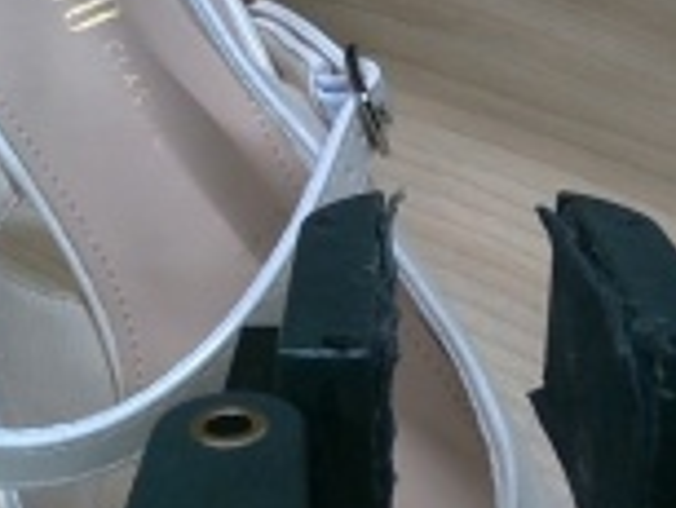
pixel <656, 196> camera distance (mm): 199
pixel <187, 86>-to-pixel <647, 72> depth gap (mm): 54
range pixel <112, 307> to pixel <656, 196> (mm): 116
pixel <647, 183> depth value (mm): 202
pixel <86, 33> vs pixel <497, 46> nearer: pixel <86, 33>
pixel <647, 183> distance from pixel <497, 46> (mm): 51
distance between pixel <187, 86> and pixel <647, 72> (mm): 113
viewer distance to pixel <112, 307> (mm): 147
